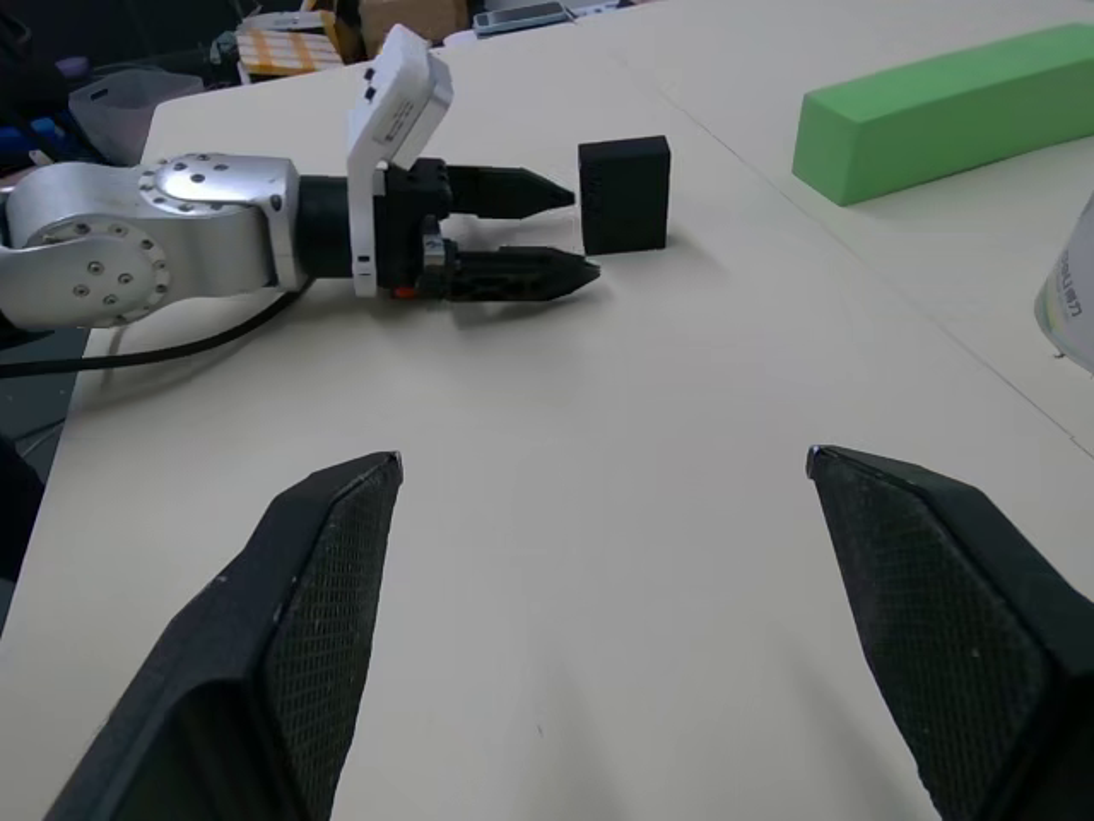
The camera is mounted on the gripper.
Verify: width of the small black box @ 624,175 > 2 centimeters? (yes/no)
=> Yes
